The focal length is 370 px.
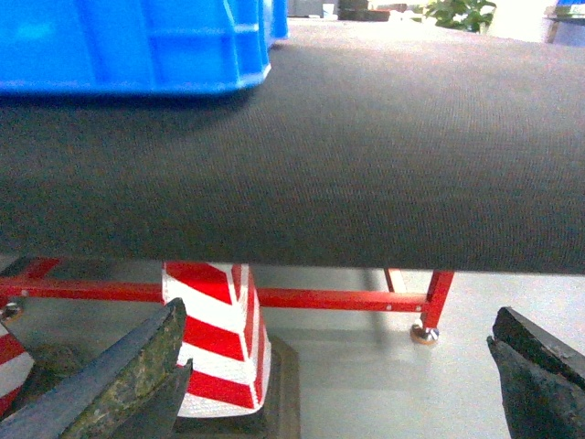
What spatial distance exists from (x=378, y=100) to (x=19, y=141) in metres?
0.197

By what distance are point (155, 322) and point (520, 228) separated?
16.3 cm

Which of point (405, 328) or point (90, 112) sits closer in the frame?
point (90, 112)

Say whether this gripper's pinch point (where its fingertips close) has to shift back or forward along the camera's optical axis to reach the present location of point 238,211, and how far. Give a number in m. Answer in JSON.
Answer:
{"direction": "forward", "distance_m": 0.068}

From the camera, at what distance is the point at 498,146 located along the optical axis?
0.609 feet

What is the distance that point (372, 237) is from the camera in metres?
0.174

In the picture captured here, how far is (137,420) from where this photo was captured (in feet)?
0.248

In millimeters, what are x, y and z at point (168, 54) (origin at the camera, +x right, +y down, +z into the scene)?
(-61, -81, 171)

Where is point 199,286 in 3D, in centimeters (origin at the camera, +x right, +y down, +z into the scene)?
(-16.1, 9.8, 59.3)

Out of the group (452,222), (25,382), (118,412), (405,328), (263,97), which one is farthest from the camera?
(405,328)

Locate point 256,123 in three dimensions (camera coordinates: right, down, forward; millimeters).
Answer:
(-22, -54, 189)

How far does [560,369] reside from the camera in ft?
0.256

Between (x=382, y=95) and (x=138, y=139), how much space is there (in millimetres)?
149

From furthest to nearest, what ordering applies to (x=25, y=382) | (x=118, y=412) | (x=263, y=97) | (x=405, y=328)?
(x=405, y=328)
(x=25, y=382)
(x=263, y=97)
(x=118, y=412)

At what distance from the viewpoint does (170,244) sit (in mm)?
176

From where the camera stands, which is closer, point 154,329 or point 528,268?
point 154,329

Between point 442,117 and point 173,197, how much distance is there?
0.151 metres

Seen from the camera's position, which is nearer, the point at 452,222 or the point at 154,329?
the point at 154,329

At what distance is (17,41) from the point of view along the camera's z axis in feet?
0.550

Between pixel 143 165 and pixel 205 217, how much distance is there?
0.126 ft

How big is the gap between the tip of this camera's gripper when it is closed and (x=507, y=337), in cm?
4.5

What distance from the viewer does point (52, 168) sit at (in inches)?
6.78

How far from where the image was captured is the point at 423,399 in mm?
878

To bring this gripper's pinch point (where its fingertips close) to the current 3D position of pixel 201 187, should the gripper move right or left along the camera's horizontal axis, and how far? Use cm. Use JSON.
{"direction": "left", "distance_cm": 5.4}

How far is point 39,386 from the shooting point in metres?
0.821

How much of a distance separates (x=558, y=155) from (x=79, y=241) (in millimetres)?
242

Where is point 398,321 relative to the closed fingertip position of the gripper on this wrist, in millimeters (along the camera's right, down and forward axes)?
(292, 263, 997)
